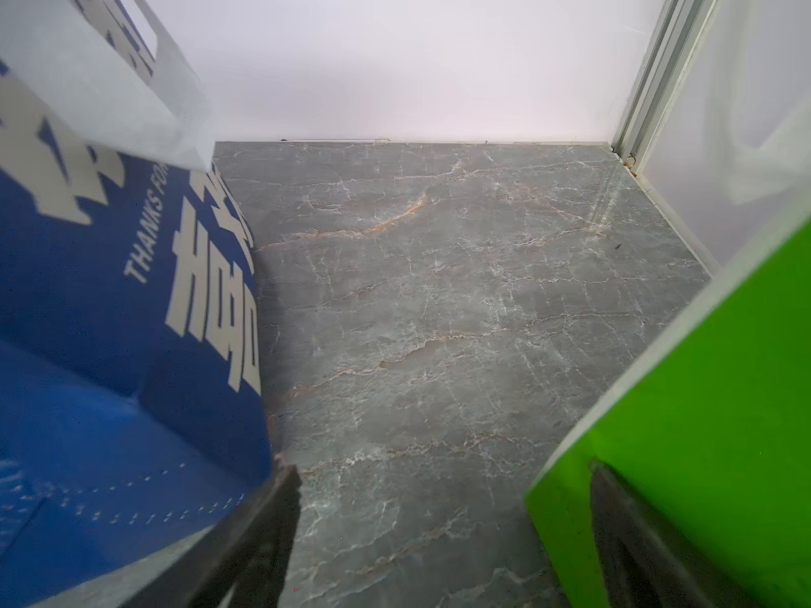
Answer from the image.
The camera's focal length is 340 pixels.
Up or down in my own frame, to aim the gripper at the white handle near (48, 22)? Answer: up
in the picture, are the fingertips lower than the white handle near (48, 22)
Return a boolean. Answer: True
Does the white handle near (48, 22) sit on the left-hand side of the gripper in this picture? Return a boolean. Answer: True
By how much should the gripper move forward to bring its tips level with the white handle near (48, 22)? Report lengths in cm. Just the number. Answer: 4.8
